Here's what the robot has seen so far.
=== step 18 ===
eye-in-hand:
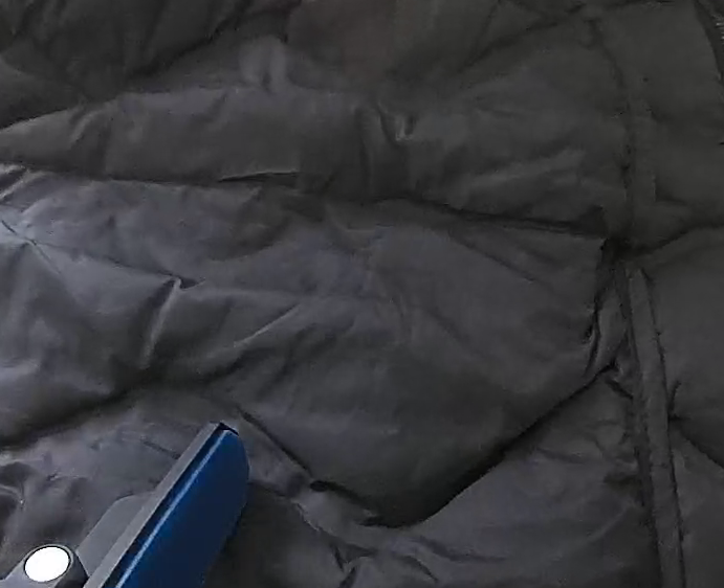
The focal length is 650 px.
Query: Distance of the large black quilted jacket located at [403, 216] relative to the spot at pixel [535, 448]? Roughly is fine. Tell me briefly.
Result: About 6 cm, straight-line.
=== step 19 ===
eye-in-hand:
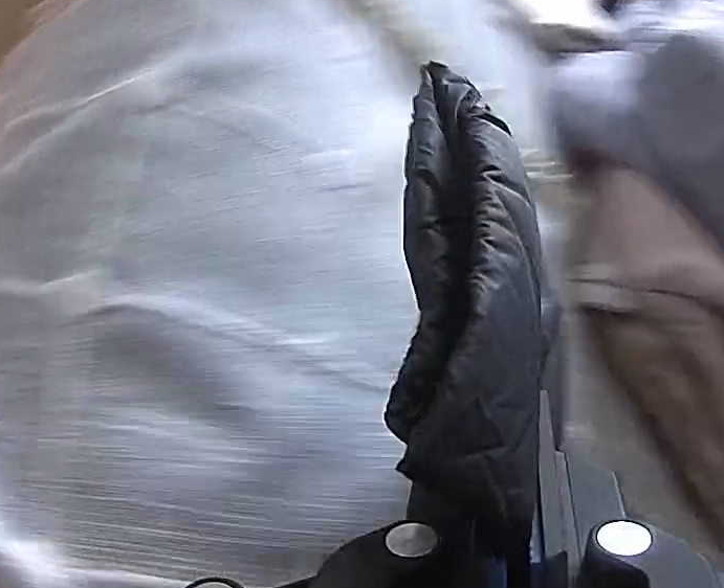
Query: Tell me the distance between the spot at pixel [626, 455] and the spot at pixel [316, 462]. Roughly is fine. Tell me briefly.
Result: approx 28 cm
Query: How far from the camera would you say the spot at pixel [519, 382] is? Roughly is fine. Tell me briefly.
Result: Somewhere near 8 cm.
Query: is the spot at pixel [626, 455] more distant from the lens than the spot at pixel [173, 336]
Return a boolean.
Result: True
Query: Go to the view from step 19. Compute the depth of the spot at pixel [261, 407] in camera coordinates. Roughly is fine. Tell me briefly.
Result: 16 cm, roughly.
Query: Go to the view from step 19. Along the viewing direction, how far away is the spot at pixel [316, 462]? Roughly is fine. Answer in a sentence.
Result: The camera is 17 cm from the spot at pixel [316, 462].
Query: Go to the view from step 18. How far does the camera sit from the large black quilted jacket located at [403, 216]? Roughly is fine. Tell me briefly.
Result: Roughly 16 cm from the viewpoint.
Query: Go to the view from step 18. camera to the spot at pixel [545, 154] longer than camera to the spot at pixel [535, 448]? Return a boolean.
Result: True
